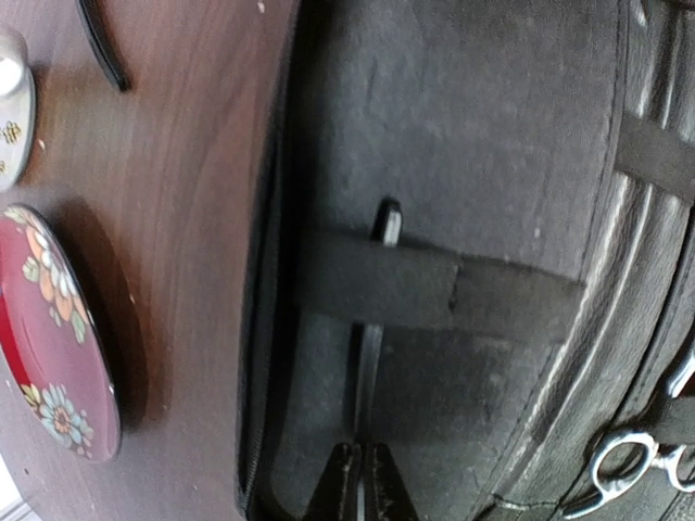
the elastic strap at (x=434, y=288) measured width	21 mm
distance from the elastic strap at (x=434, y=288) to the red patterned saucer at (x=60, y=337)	204 mm
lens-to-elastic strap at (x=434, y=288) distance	94 mm
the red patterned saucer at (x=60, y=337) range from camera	159 mm
